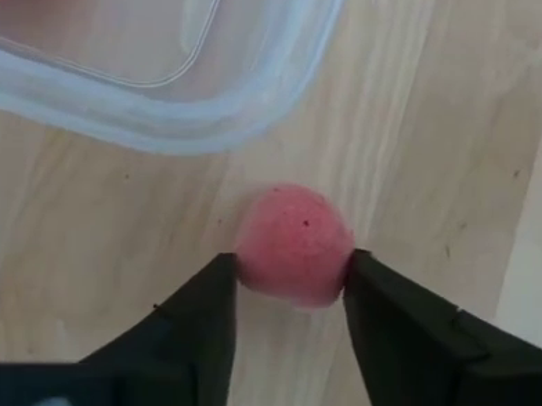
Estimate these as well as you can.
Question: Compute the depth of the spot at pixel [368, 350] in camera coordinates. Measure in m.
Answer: That's 0.089 m.

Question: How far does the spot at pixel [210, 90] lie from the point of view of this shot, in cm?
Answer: It's about 12.2 cm away.

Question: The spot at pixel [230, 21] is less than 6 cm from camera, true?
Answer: No

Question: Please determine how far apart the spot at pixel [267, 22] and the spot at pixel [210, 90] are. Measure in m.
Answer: Somewhere around 0.026 m.

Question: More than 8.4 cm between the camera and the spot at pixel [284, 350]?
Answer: Yes

